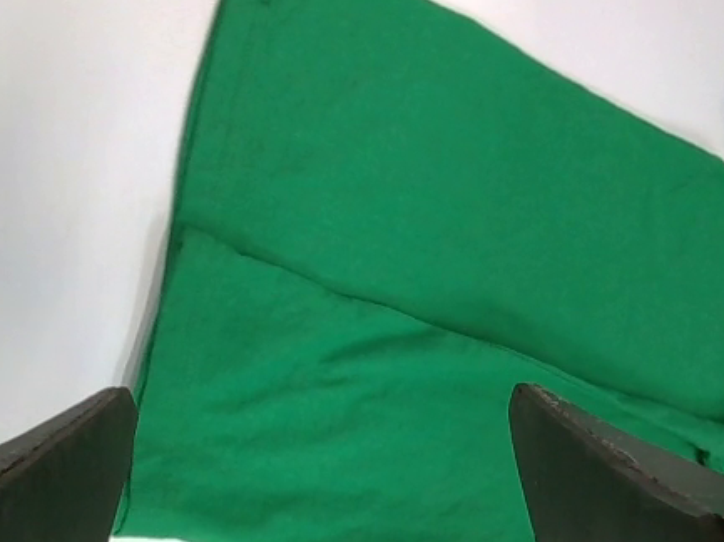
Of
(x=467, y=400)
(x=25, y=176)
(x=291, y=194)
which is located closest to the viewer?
(x=25, y=176)

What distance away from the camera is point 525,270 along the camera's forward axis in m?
0.393

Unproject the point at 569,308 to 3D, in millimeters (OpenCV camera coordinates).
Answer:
(127, 24, 407)

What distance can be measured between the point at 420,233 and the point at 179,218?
0.131 meters

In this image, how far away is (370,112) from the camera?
348mm

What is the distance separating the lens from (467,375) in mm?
366

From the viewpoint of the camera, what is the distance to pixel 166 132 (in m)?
0.298

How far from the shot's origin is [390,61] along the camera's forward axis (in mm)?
355

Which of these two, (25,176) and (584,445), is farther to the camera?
(25,176)

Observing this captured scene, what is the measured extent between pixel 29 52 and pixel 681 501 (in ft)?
0.944

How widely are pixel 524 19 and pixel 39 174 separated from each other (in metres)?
0.286

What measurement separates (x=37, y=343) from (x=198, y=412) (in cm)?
7.6

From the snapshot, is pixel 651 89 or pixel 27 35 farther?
pixel 651 89

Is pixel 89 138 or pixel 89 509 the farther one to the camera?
pixel 89 138

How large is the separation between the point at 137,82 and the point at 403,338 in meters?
0.179

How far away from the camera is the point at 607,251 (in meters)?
0.425

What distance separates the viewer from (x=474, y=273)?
0.374m

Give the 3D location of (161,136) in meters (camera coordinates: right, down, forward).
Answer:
(-0.091, -0.061, 0.297)

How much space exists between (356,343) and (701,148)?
0.982 feet

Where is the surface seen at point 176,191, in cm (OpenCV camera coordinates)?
(-8.5, -3.6, 29.9)

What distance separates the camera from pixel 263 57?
32.1 cm

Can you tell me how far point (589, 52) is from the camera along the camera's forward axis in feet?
1.398

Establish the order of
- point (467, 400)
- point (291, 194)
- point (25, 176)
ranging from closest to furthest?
point (25, 176) < point (291, 194) < point (467, 400)
